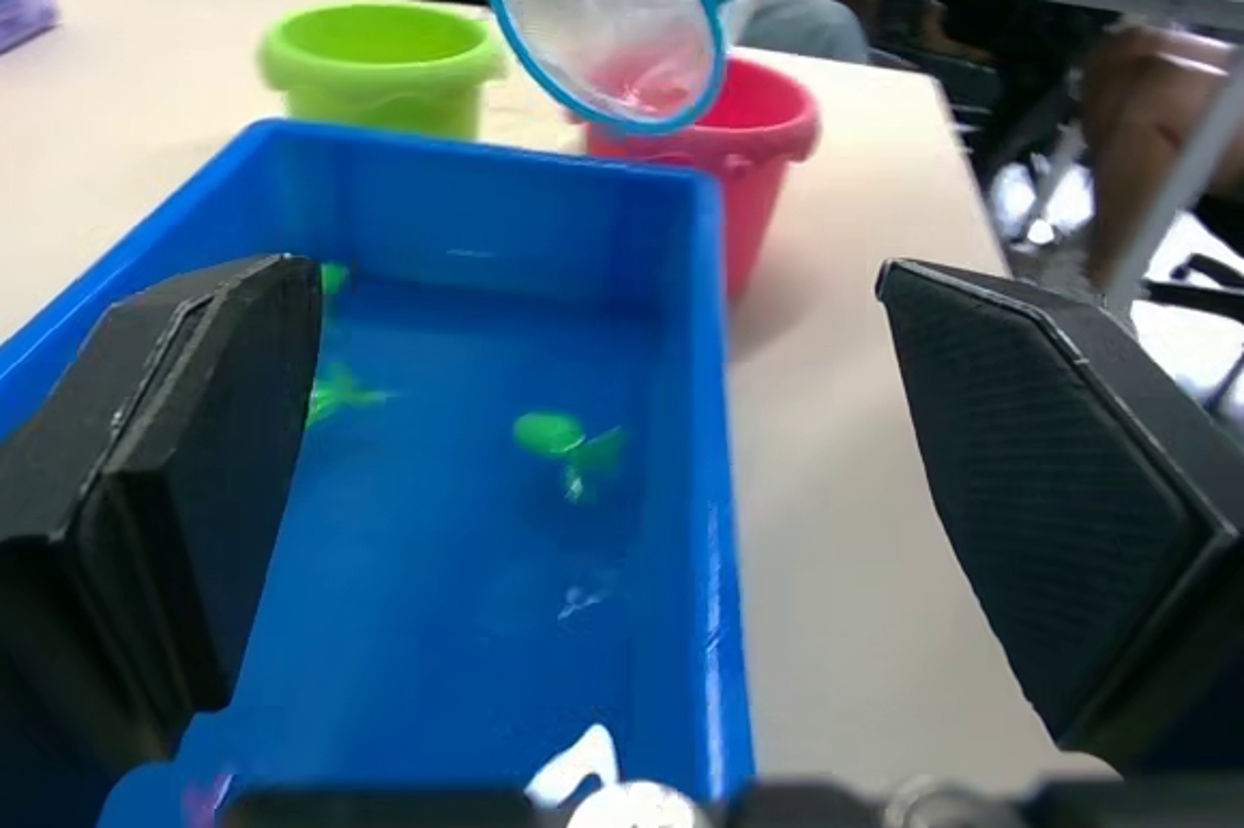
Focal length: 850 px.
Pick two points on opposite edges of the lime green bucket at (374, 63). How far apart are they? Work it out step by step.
Physical size ~ 10.3 cm
Edge pixels: (263, 49), (491, 79)
Apparent size = sqrt((491 - 263)**2 + (79 - 49)**2) = 230 px
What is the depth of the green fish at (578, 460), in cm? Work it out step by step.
Physical size ~ 3.1 cm
Edge pixels: (524, 447), (616, 469)
Apparent size = sqrt((616 - 524)**2 + (469 - 447)**2) = 95 px
Distance = focal length * physical size / apparent size = 850 * 3.1 / 95 = 27.7 cm
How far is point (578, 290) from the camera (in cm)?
35.0
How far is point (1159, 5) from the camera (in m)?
1.03
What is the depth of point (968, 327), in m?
0.08
